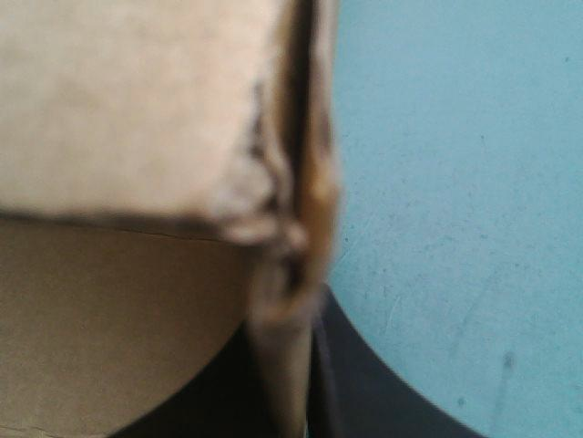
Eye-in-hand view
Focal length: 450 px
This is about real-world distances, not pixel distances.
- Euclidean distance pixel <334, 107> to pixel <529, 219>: 5.9 inches
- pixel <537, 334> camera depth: 10.9 inches
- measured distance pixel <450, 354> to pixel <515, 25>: 9.4 inches
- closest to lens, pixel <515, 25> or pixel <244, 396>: Pixel <244, 396>
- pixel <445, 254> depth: 11.5 inches
